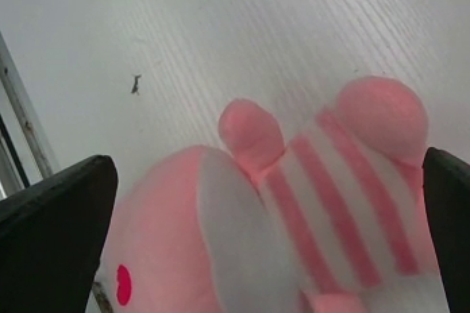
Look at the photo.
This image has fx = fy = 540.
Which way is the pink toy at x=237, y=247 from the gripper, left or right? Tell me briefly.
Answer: For alignment with the pink toy at x=237, y=247, the direction of travel is left.
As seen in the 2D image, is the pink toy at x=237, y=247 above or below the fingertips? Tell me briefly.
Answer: In the 2D image, the pink toy at x=237, y=247 is below the fingertips.
